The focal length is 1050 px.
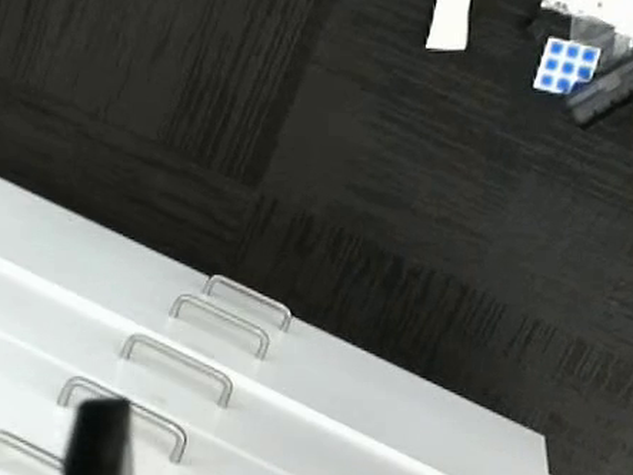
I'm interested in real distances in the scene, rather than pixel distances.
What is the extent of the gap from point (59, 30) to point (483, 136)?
0.59 metres

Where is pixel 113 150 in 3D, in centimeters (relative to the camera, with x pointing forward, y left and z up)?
(146.4, 28.5, 12.1)

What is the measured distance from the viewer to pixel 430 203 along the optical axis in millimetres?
1412

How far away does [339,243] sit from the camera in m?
1.44

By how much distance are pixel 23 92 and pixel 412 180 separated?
1.820 feet

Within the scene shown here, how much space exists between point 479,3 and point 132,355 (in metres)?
0.66

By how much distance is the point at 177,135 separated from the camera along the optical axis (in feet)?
4.75

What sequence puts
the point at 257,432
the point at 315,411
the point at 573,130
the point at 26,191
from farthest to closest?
the point at 26,191 > the point at 573,130 > the point at 315,411 > the point at 257,432

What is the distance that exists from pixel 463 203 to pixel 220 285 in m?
0.34

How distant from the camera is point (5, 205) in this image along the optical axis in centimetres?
126.1

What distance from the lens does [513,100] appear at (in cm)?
137.6

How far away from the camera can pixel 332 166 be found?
142.4 centimetres

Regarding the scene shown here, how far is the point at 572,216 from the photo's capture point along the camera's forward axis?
1.39 m

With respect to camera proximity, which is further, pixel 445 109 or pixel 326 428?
pixel 445 109

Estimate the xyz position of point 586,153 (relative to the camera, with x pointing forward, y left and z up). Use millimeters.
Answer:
(1373, -336, 102)

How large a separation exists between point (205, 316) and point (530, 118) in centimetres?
50.2

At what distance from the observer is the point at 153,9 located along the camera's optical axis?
1423 mm

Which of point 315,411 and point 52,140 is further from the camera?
point 52,140

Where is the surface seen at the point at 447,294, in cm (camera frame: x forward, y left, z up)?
(142.7, -17.4, -7.7)

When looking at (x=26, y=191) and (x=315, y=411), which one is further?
(x=26, y=191)

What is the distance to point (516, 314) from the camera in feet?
4.65

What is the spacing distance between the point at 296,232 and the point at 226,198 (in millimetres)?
108

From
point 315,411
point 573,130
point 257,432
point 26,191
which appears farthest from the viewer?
point 26,191
